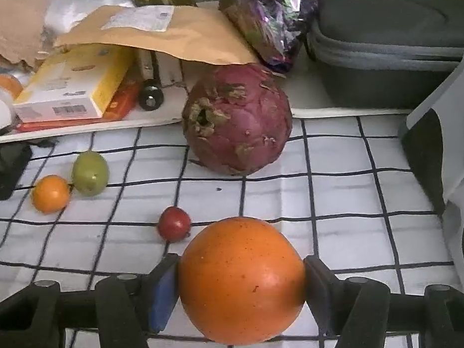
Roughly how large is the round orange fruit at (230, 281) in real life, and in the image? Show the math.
Physical size ≈ 4.2 cm
Edge pixels: (178, 281), (305, 281)
Size in pixels = 305 - 178 = 127 px
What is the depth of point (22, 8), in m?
0.357
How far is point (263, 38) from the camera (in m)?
0.312
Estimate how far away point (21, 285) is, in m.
0.214
